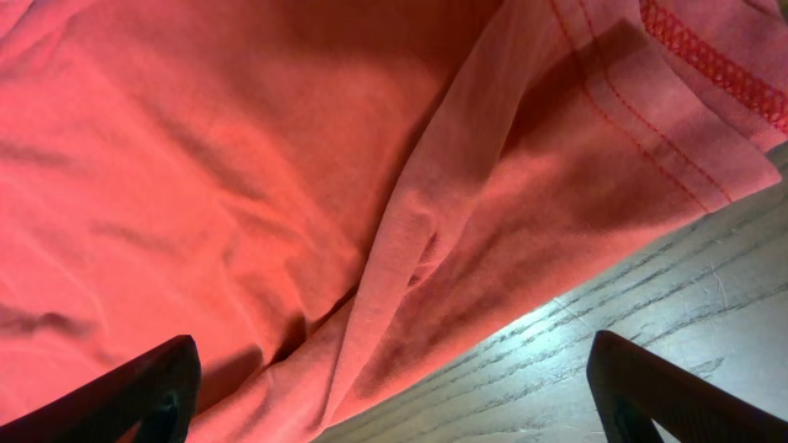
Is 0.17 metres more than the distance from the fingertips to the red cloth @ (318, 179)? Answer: Yep
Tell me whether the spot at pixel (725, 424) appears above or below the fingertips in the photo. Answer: Below
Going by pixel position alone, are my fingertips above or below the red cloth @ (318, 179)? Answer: Below
